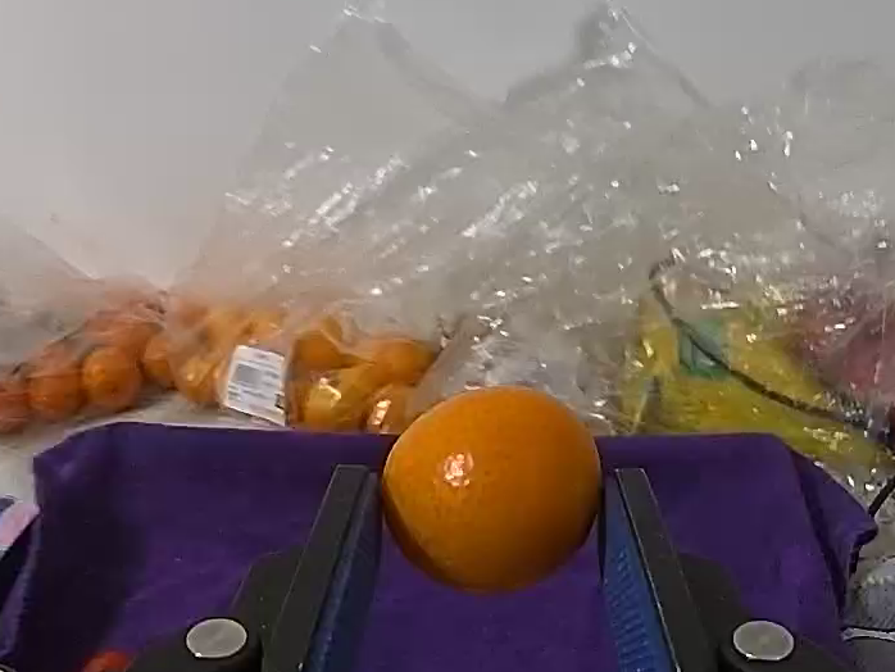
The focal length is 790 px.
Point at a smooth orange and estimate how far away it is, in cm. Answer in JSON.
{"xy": [491, 486], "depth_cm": 10.9}
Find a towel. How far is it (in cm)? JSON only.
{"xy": [167, 508], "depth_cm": 35.2}
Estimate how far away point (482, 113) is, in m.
0.409
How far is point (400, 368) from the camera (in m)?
0.419
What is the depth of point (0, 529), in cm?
35.1
